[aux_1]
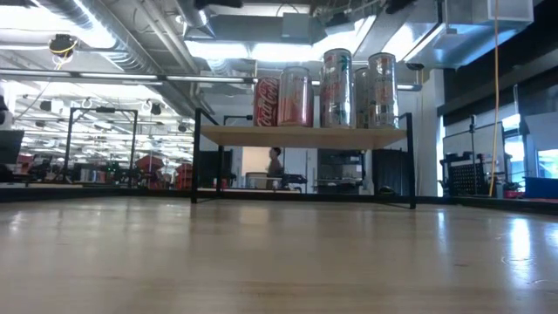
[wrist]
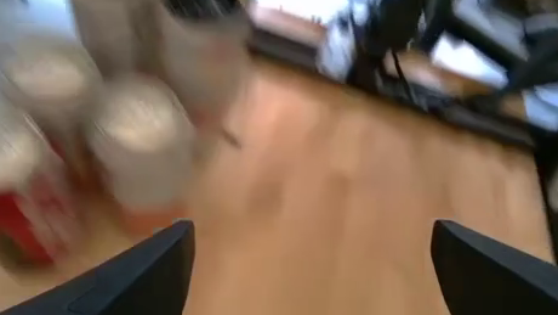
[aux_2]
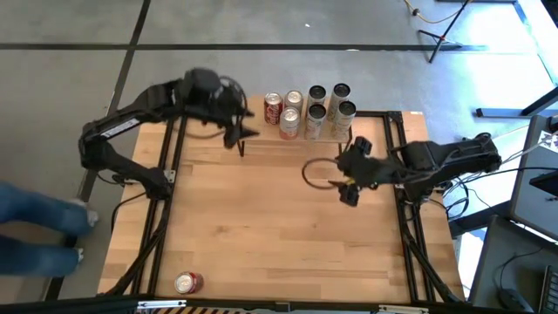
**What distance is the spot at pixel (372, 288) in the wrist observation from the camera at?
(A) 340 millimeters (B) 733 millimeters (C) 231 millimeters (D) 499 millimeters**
D

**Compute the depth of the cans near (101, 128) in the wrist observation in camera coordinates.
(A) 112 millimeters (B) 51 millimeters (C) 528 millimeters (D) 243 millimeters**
D

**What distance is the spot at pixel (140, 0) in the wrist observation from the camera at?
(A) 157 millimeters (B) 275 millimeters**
B

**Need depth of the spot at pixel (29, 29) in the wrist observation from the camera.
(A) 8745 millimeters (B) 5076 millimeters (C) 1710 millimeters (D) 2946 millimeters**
C

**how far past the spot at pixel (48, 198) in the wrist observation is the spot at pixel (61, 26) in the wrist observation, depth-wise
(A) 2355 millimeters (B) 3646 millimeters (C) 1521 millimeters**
C

